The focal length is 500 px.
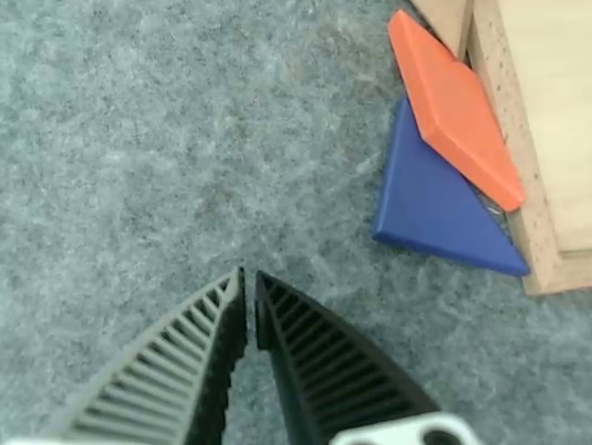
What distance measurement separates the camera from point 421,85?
0.144 meters

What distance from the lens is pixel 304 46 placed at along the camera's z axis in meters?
0.153

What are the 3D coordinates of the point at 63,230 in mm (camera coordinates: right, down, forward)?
(-64, 2, 137)

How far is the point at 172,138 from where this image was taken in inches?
5.70

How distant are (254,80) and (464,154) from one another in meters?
0.065

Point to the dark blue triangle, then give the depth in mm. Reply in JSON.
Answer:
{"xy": [434, 203], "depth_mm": 142}

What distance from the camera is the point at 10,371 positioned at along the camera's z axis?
0.131m

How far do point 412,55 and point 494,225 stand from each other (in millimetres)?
55

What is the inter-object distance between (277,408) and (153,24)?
117 millimetres

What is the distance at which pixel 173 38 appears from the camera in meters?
0.151

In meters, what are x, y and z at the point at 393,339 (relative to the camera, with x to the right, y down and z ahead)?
(0.027, 0.033, 0.142)

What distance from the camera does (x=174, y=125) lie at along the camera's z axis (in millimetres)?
146

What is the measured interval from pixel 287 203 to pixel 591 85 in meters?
0.105

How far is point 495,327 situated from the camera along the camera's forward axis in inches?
5.74

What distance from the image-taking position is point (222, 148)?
0.477 ft
